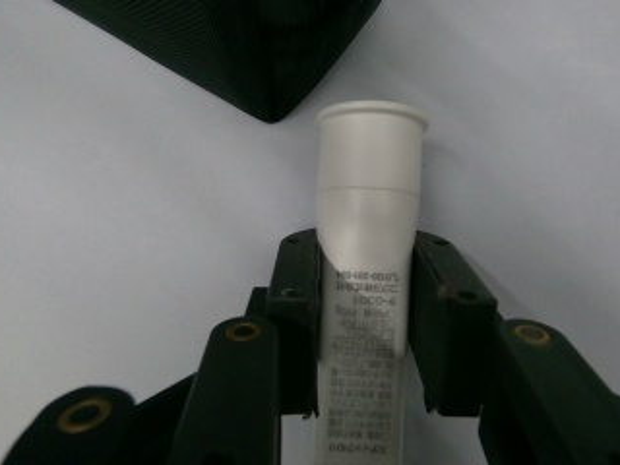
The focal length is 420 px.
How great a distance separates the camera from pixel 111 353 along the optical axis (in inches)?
4.59

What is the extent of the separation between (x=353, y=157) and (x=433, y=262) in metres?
0.026

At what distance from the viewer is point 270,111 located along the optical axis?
11.1 cm

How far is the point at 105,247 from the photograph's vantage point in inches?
4.69

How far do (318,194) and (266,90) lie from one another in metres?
0.031

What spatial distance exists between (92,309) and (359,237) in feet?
0.265

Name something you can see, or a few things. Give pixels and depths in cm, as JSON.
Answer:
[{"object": "slim white plastic tube", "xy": [369, 241], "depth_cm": 8.4}]

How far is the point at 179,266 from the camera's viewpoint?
0.117 m

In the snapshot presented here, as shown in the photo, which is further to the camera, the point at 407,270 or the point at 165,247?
the point at 165,247

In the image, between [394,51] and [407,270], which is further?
[394,51]

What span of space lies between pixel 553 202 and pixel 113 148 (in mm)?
123

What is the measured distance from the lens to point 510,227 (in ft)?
0.365

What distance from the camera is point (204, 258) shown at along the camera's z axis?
0.383ft

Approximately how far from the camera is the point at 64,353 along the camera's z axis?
11.7 cm

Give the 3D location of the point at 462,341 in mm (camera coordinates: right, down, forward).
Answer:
(27, 19, 74)

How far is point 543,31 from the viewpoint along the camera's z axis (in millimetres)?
114

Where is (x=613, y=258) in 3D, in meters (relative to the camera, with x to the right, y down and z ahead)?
(0.080, 0.007, 0.109)
